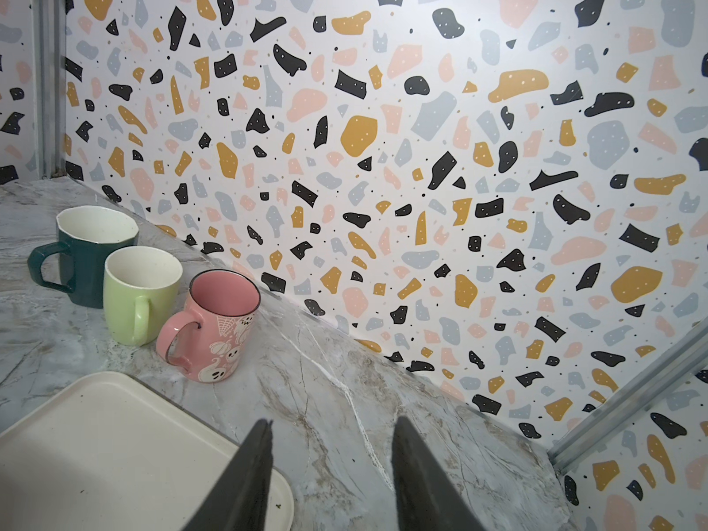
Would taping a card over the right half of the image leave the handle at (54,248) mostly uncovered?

yes

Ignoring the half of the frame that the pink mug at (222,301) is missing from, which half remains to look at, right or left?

left

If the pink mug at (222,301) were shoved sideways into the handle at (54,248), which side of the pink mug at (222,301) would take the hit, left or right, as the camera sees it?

left

